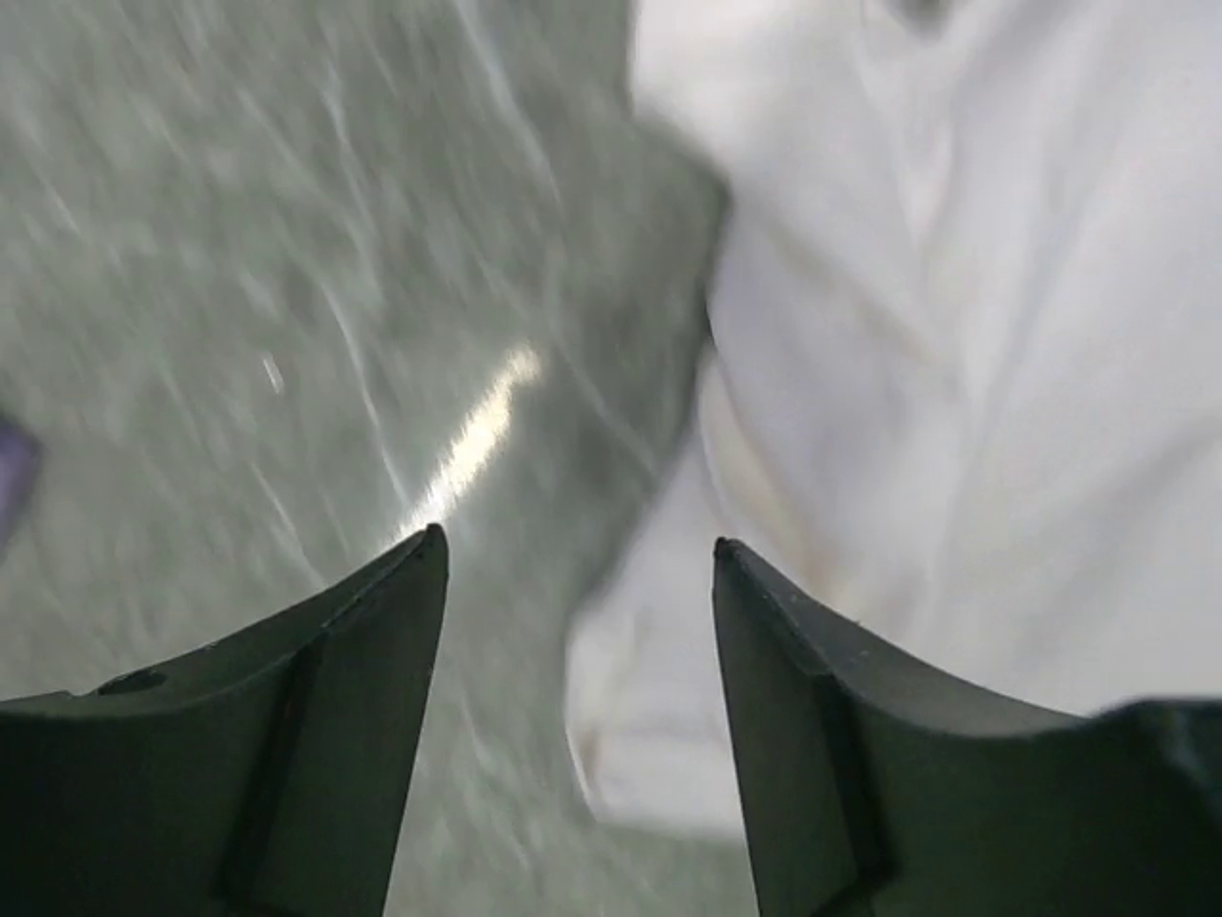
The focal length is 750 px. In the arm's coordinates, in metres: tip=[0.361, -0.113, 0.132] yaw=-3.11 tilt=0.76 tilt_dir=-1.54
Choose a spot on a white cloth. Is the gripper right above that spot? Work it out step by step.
White cloth: at (961, 411)
Where the gripper would land: (594, 471)
Offset right in the image ≈ 0.133 m
Offset up in the image ≈ 0.023 m
Image right, in the arm's axes = (cos(yaw), sin(yaw)) = (cos(-3.11), sin(-3.11)) = (-1.000, -0.032)
Image up, in the arm's axes = (-sin(yaw), cos(yaw)) = (0.032, -1.000)
Move = offset right * image right + offset up * image up = 0.133 * (-1.000, -0.032) + 0.023 * (0.032, -1.000) = (-0.132, -0.027) m
New position = tip + move = (0.361, -0.113) + (-0.132, -0.027) = (0.229, -0.140) m
Length of the move = sqrt((-0.132)^2 + (-0.027)^2) = 0.135 m
Lined up (within 0.02 m)? 0.135 >= 0.02, so no
